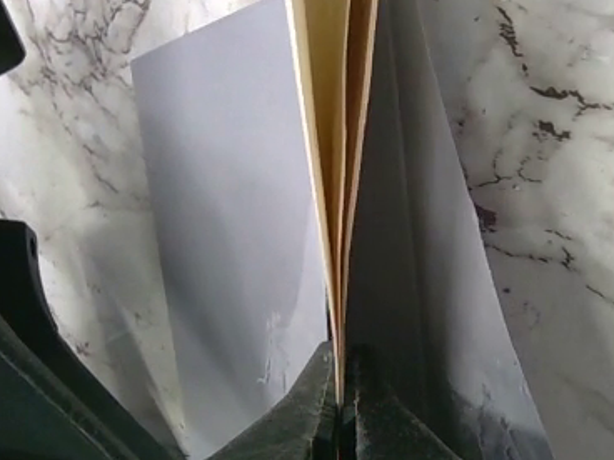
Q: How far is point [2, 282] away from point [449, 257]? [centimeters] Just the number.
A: 17.2
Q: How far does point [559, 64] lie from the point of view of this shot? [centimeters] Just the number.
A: 11.7
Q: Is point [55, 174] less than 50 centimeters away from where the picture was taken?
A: Yes
